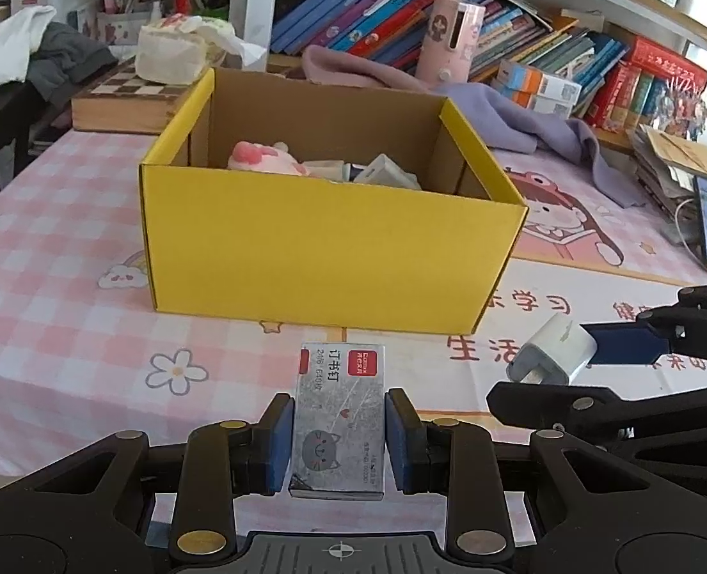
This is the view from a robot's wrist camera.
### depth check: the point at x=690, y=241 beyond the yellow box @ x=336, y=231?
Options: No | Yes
Yes

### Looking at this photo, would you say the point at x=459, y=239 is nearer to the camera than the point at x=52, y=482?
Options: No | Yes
No

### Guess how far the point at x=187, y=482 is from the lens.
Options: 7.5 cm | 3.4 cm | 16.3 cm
7.5 cm

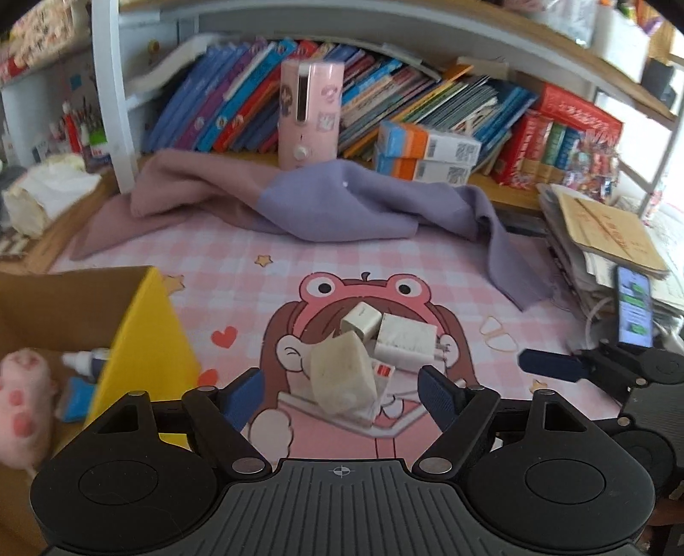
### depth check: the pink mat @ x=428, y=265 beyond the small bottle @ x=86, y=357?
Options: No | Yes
Yes

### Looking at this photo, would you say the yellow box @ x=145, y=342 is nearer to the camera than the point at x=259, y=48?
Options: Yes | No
Yes

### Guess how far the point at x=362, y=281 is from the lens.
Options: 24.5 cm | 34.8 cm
34.8 cm

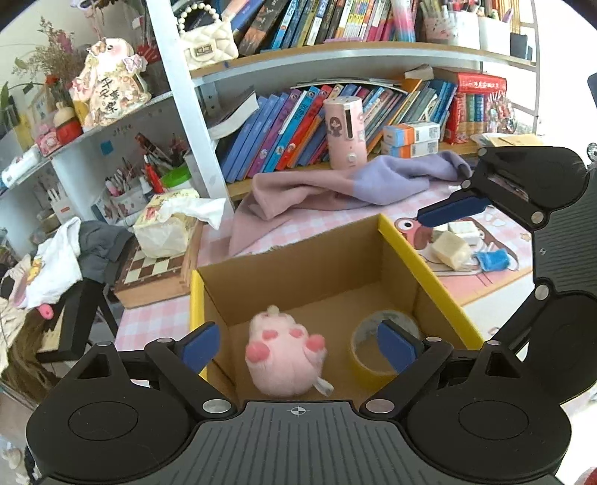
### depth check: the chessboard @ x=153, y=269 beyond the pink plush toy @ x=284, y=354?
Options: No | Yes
Yes

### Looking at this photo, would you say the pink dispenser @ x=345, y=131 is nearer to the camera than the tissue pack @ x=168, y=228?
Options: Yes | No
No

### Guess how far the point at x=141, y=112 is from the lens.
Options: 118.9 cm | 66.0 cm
66.0 cm

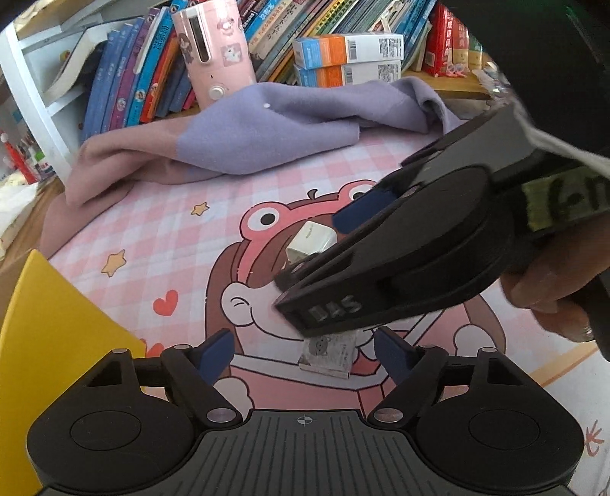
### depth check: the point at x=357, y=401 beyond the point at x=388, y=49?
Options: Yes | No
No

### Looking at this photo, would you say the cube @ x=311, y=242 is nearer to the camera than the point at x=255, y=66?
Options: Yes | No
Yes

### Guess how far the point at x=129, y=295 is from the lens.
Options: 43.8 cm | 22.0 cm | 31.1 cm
22.0 cm

